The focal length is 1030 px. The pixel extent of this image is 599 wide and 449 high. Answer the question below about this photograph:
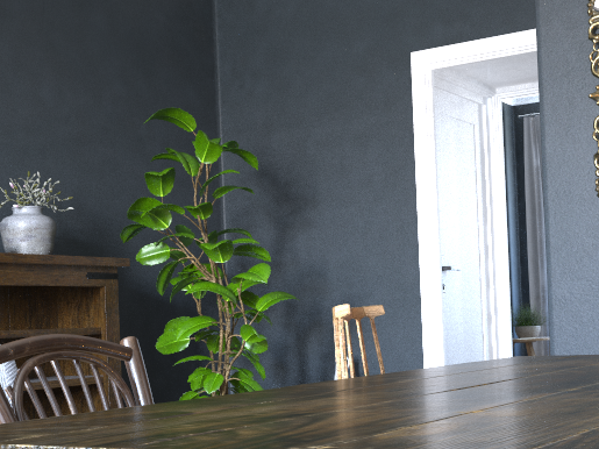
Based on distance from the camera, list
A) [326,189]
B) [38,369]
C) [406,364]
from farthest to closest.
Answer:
[326,189] > [406,364] > [38,369]

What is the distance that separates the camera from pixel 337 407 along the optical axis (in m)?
1.12

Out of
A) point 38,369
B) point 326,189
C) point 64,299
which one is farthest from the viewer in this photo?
point 326,189

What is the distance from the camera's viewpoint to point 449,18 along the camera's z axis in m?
5.62

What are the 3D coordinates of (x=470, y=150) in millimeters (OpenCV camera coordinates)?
(1031, -444, 6215)

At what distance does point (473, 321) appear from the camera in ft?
19.9

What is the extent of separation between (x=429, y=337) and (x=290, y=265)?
3.37 feet

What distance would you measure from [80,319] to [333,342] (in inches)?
59.7

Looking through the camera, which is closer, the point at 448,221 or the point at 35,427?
the point at 35,427

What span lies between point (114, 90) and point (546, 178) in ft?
8.67

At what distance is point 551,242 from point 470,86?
7.55ft

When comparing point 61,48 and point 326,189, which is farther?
point 326,189

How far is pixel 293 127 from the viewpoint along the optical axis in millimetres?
6154

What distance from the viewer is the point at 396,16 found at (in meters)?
5.80

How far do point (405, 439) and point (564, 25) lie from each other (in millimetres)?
3532

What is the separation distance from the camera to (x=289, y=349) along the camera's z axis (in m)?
6.08

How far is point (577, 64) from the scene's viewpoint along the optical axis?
13.2 ft

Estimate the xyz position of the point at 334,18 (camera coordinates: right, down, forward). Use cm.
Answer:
(21, -118, 604)

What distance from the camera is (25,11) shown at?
5.27 meters

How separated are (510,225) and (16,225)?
21.1ft

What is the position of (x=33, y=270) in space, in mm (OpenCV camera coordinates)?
(-1159, 205, 4590)

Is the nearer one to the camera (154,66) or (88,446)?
(88,446)

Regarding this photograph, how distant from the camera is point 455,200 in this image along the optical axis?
19.6ft
